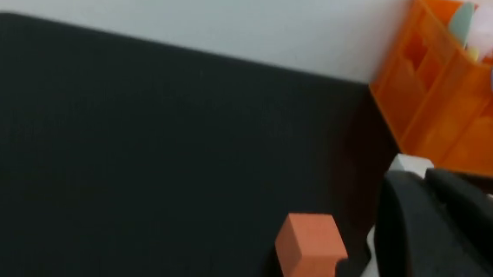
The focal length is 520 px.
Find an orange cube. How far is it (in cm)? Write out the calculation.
Location: (310, 246)
Edges: (275, 244), (344, 244)
Apparent size = 344 - 275 = 69 px
Real size: about 5.4 cm
Distance from the camera = focal length * real size / apparent size = 520 * 5.4 / 69 = 40.7 cm
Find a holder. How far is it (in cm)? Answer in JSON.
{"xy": [444, 112], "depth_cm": 50.6}
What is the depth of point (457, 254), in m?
0.078
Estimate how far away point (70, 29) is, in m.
0.615
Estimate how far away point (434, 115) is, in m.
0.517
